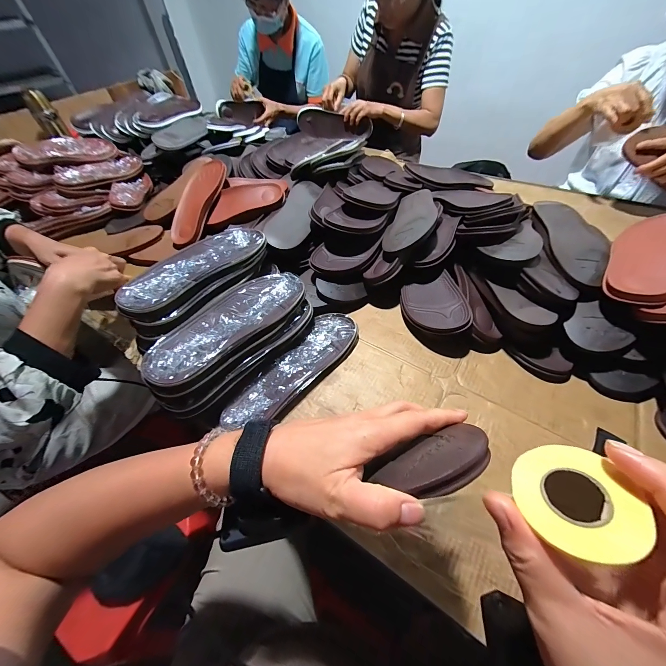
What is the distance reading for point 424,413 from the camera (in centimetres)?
21.6

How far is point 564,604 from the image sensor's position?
0.431ft

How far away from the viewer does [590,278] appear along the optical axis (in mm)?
434

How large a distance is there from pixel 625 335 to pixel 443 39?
3.618 ft

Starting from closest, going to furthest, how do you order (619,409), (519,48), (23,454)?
(619,409), (23,454), (519,48)

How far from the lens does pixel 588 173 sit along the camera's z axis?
35.14 inches

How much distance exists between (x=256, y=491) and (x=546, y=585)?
165 millimetres

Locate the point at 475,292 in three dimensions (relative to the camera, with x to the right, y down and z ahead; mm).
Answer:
(259, -74, 512)

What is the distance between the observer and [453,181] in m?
0.798

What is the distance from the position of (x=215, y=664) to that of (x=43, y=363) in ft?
1.476

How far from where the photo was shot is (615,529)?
12.7cm

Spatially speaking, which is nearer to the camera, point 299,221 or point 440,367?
point 440,367

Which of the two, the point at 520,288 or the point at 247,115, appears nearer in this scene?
the point at 520,288

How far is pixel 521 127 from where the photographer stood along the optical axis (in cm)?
121.8

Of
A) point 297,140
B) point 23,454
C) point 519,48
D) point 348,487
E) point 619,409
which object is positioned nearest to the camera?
point 348,487

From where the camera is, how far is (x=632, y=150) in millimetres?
638

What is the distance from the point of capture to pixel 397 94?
3.353 feet

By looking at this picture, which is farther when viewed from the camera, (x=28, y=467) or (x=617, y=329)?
(x=28, y=467)

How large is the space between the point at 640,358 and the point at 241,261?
628 mm

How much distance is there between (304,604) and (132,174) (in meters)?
1.123

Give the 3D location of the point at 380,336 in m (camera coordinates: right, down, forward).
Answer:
(0.086, 0.006, 0.510)

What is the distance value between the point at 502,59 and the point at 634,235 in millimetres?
1138

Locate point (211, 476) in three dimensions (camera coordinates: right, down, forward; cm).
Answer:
(-8.6, 10.2, 20.0)
